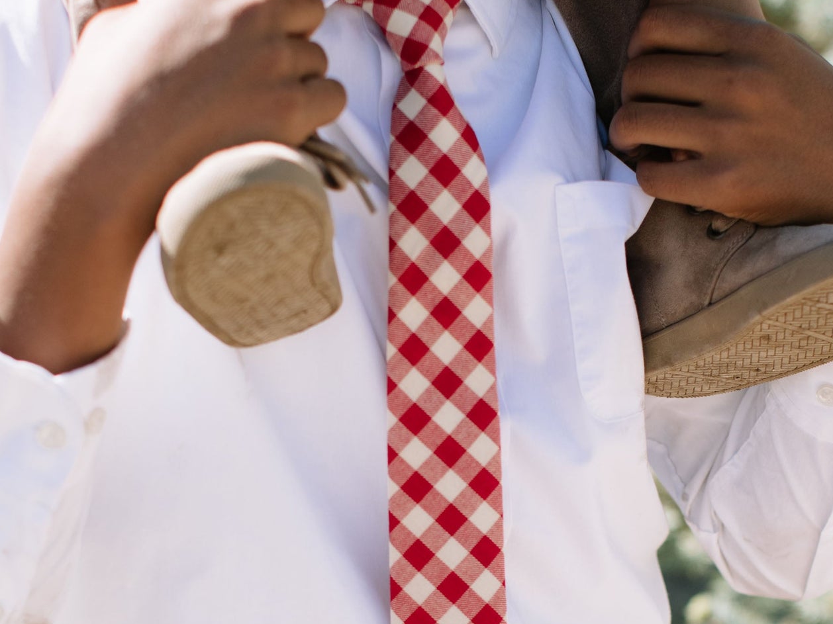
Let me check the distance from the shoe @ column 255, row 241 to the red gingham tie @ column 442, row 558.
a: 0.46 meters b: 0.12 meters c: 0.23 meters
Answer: c
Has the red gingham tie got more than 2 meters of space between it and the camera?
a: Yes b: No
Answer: b
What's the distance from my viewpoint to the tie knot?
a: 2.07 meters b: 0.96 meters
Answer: b
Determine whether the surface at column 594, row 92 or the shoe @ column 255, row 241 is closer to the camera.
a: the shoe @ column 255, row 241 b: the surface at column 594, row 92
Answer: a
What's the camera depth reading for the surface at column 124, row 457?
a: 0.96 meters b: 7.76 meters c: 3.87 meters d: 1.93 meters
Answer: a
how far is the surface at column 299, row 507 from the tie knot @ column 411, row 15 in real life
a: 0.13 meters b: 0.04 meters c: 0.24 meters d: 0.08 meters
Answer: c
